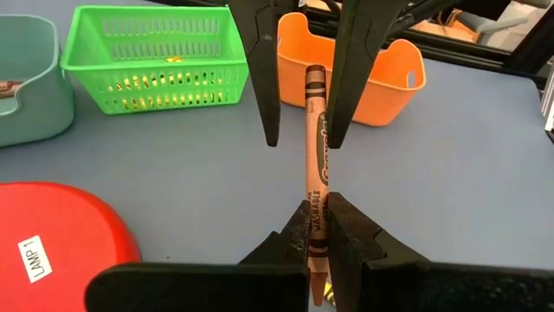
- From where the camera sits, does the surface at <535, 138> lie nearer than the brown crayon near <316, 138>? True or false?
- False.
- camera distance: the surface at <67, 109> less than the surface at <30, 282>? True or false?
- False.
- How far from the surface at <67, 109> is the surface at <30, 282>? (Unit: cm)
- 14.2 centimeters.
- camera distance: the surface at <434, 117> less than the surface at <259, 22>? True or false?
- False.
